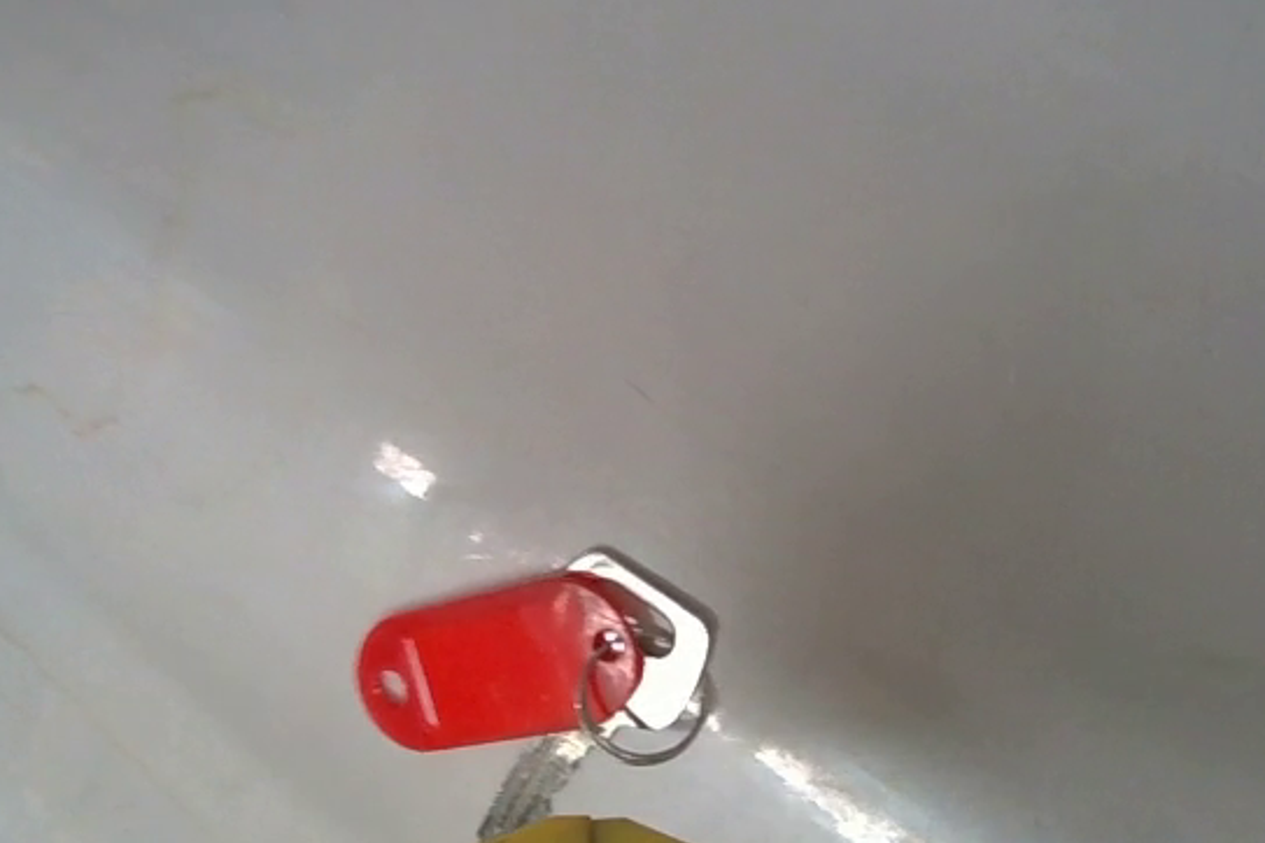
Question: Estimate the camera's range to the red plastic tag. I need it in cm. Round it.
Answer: 14 cm

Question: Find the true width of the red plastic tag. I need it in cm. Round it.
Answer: 2 cm

